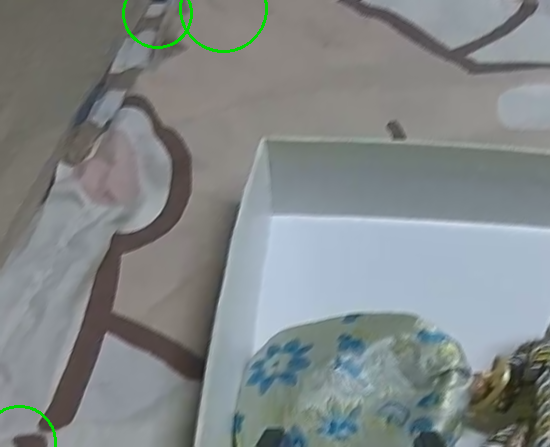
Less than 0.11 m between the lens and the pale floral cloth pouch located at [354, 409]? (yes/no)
no
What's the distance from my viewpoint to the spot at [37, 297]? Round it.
Close to 0.27 m.
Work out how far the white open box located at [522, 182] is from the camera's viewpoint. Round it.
It's 0.30 m away.
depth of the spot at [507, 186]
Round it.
Approximately 0.30 m.
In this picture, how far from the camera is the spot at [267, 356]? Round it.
Estimated at 0.25 m.
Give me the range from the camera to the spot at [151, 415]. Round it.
About 0.25 m.
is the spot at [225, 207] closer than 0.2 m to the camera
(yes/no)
no
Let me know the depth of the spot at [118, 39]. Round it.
Looks like 0.46 m.
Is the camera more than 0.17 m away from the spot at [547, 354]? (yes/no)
yes
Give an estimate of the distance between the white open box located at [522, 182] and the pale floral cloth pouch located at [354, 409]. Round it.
0.15 m
